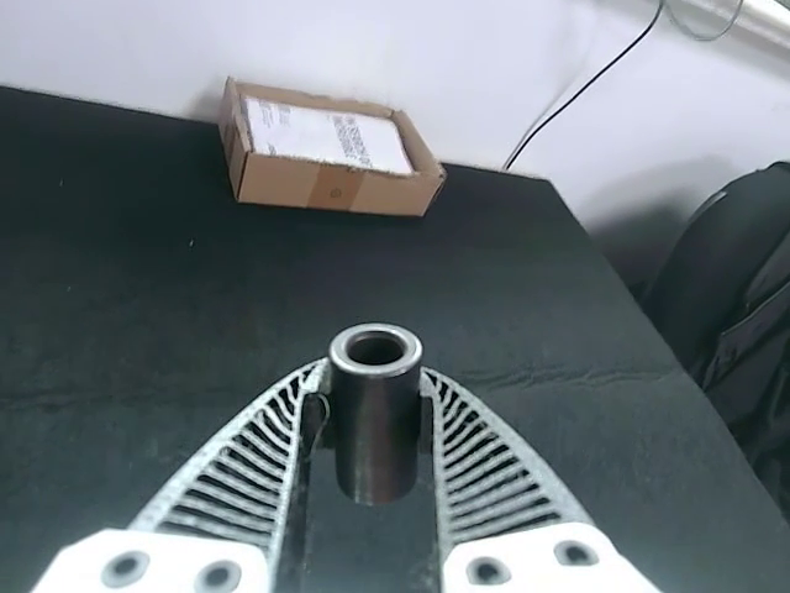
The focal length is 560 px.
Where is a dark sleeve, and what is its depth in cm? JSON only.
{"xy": [374, 414], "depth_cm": 12.1}
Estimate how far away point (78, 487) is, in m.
0.278
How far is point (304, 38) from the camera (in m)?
0.514
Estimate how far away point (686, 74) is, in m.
0.687
